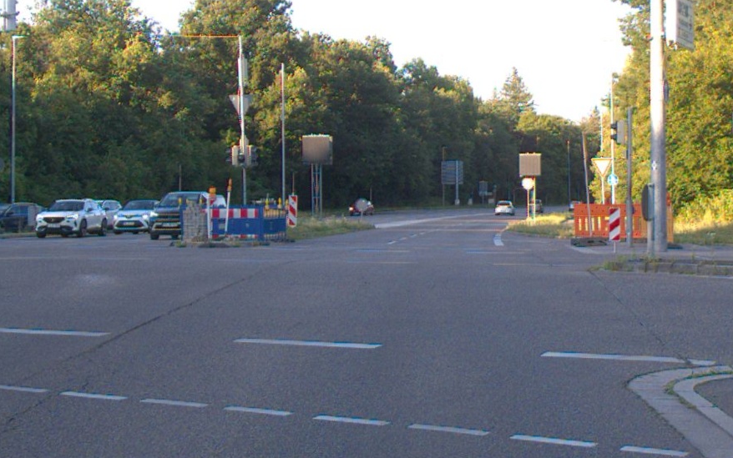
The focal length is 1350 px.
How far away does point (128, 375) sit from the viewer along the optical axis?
11.0 m

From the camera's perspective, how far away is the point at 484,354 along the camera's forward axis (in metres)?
11.8

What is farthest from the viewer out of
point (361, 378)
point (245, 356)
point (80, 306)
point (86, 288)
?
point (86, 288)

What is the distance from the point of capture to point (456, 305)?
16.1 meters

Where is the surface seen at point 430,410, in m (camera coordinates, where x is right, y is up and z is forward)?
(0.43, -1.15, 9.03)

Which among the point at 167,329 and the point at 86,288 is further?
the point at 86,288

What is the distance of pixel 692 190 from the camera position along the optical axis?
193 feet

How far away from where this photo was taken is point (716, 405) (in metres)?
9.13

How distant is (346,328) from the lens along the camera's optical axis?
14.0 meters

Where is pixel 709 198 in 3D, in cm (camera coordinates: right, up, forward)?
(1498, 122, 5816)

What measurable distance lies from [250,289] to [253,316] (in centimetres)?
372

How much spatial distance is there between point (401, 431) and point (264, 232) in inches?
1199

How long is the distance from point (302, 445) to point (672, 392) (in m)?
3.26

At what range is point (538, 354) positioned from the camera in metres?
11.8

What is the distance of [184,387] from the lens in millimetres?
10199

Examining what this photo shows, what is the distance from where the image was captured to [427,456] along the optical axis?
7.41 metres

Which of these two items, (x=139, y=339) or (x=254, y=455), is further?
(x=139, y=339)

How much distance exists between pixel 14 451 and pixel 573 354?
18.0ft

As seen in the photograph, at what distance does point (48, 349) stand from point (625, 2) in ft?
228

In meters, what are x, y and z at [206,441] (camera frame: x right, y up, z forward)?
(-0.94, -1.20, 8.10)

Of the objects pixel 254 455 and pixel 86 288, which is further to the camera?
pixel 86 288

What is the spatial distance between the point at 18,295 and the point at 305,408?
1068 centimetres

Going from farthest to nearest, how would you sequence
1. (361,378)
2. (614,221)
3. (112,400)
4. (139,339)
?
(614,221) → (139,339) → (361,378) → (112,400)
